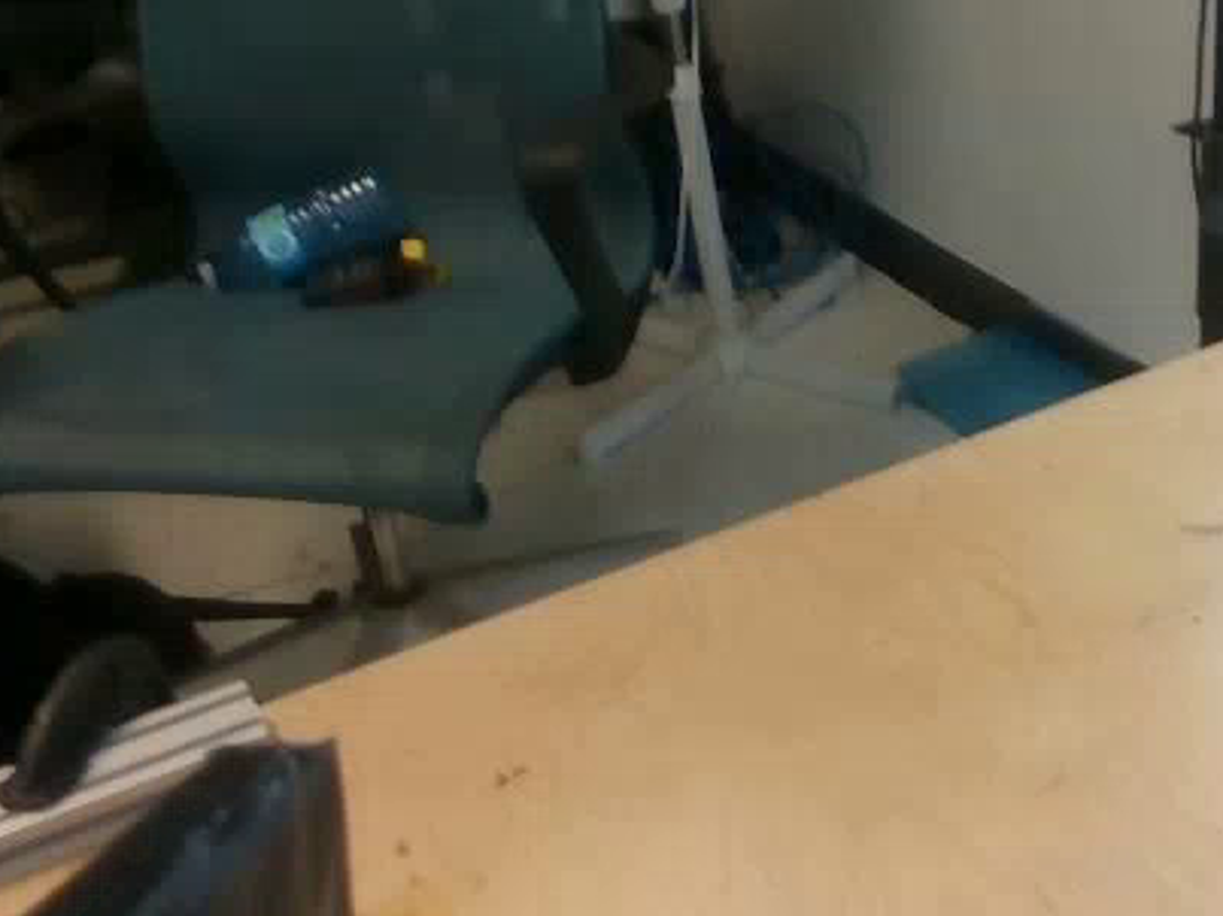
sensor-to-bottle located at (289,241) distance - 169cm
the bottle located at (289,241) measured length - 19cm
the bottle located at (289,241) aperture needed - 7cm
